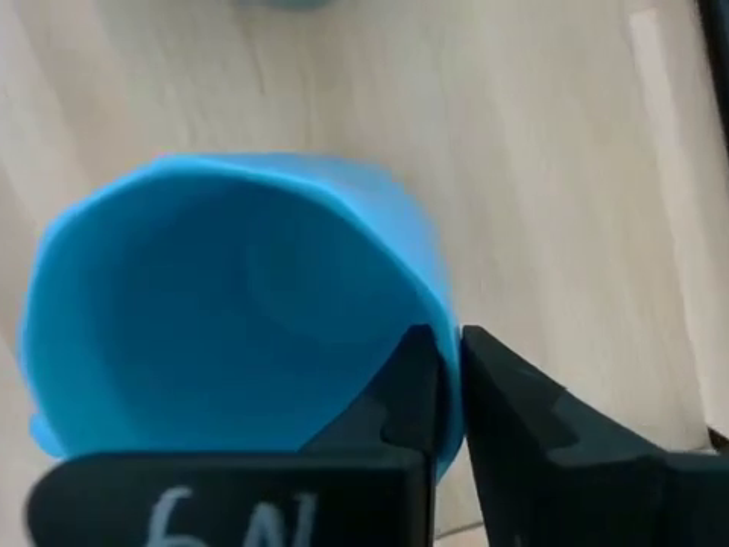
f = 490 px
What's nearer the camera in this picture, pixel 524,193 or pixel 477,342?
Pixel 477,342.

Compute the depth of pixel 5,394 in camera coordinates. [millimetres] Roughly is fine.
About 335 mm.

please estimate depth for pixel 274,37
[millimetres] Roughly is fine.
About 181 mm.

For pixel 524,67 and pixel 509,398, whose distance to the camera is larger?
Pixel 524,67.

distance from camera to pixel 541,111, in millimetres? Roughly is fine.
About 192 mm.

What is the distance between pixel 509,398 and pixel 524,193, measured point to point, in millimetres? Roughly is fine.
About 139 mm.

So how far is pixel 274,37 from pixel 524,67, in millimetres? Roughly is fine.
About 96 mm.

